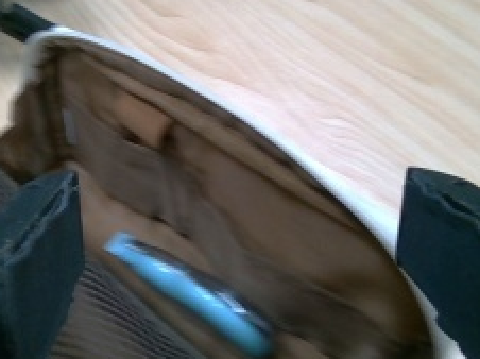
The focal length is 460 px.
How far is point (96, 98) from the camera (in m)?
0.214
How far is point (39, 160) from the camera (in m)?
0.258
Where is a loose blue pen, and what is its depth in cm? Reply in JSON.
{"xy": [192, 292], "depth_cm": 22.2}
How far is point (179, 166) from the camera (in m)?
0.200
